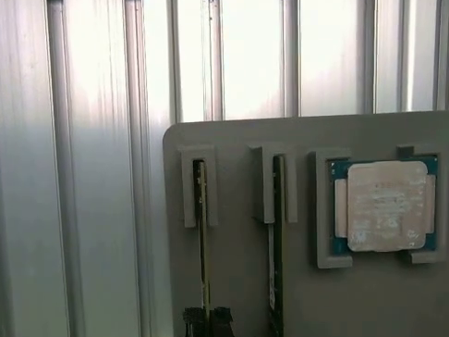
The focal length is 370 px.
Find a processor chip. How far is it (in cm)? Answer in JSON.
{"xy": [386, 205], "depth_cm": 17.3}
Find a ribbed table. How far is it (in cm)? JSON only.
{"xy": [28, 213], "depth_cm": 19.5}
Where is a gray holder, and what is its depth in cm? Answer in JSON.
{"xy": [370, 323], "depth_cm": 19.2}
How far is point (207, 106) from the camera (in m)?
0.189
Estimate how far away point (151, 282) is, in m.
0.198
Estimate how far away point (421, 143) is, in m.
0.181
